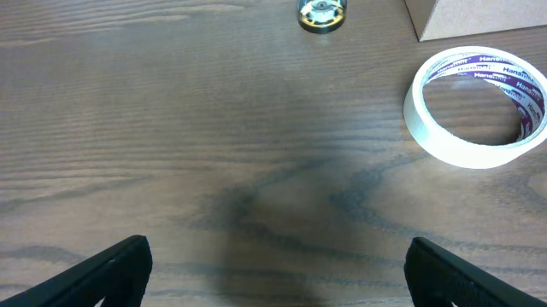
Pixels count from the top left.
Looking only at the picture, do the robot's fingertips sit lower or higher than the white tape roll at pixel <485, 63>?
The robot's fingertips are lower in the picture.
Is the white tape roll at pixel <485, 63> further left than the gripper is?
Nope.
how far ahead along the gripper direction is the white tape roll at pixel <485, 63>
That'd be 147 millimeters.
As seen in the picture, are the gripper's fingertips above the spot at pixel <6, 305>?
Yep.
